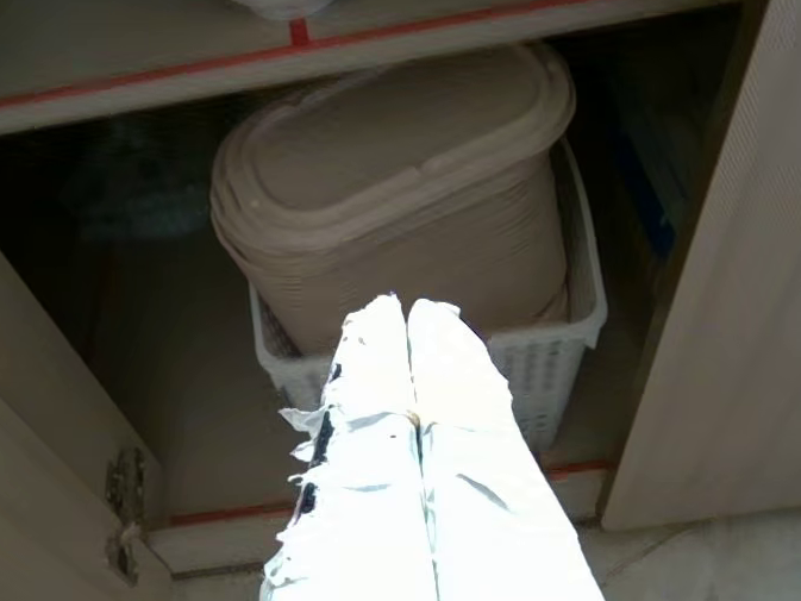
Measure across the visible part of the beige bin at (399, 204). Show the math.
Actual size ~ 23.0 cm
Edge pixels: (218, 234), (553, 180)
Apparent size = sqrt((553 - 218)**2 + (234 - 180)**2) = 339 px
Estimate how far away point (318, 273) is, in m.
0.508
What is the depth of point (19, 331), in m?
0.514
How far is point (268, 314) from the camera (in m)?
0.599
